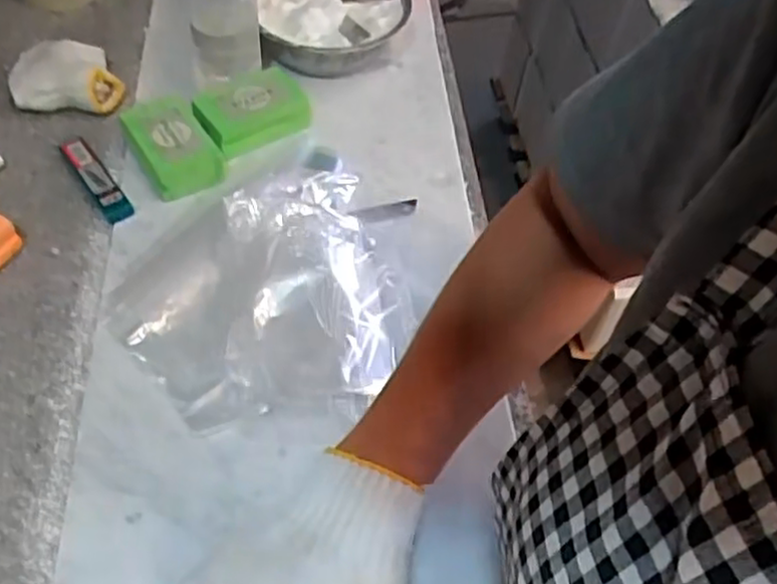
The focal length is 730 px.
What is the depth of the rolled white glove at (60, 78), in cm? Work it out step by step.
Endpoints: (8, 78), (124, 84)
Physical size: about 11.1 cm
Size in pixels = sqrt((124 - 8)^2 + (84 - 78)^2) = 116 px
Distance = focal length * physical size / size in pixels = 730 * 11.1 / 116 = 69.9 cm
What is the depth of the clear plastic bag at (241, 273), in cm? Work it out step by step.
Endpoints: (107, 303), (401, 303)
Physical size: about 22.4 cm
Size in pixels = 401 - 107 = 294 px
Distance = focal length * physical size / size in pixels = 730 * 22.4 / 294 = 55.6 cm
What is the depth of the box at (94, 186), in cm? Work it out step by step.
Endpoints: (70, 140), (124, 220)
Physical size: about 8.3 cm
Size in pixels = sqrt((124 - 70)^2 + (220 - 140)^2) = 97 px
Distance = focal length * physical size / size in pixels = 730 * 8.3 / 97 = 62.5 cm
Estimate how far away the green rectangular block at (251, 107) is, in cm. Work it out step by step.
Endpoints: (204, 130), (303, 90)
Physical size: about 9.7 cm
Size in pixels = sqrt((303 - 204)^2 + (130 - 90)^2) = 107 px
Distance = focal length * physical size / size in pixels = 730 * 9.7 / 107 = 66.2 cm
